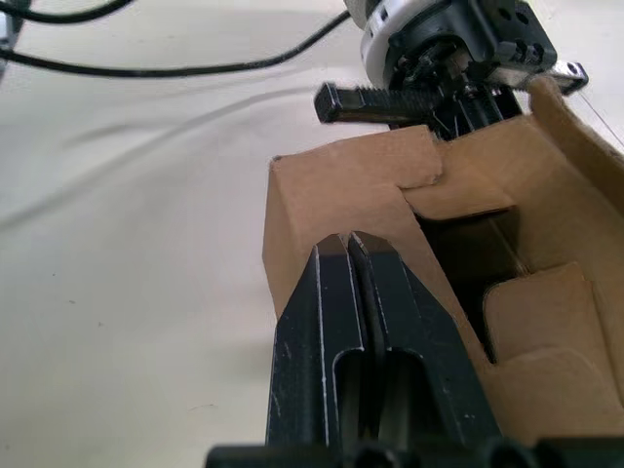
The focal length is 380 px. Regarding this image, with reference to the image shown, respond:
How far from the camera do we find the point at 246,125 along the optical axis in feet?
0.661

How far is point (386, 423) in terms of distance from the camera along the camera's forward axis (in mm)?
63

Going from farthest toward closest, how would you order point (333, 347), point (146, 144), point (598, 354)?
point (146, 144), point (598, 354), point (333, 347)

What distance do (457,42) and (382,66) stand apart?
0.103 ft

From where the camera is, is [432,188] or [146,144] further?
[146,144]

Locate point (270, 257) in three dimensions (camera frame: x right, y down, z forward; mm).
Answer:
(-16, 9, 140)

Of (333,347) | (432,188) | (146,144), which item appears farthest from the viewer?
(146,144)

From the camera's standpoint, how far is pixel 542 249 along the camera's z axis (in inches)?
4.32

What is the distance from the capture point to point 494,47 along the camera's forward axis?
12.4 cm

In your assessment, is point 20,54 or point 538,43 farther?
point 20,54

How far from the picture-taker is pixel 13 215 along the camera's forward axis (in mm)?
164

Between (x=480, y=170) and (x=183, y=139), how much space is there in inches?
5.60

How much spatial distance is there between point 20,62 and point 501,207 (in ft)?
0.823

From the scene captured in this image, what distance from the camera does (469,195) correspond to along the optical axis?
11.8 centimetres

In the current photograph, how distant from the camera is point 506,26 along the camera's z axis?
0.127m

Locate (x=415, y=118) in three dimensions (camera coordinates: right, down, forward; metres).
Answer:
(0.039, -0.044, 0.148)

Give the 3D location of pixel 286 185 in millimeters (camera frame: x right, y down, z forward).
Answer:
(-9, -14, 115)

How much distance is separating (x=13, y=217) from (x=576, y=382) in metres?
0.209

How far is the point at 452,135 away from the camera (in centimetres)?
14.6

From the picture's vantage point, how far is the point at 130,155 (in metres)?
0.187

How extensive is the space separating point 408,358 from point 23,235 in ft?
0.563

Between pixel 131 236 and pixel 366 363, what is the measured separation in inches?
5.34
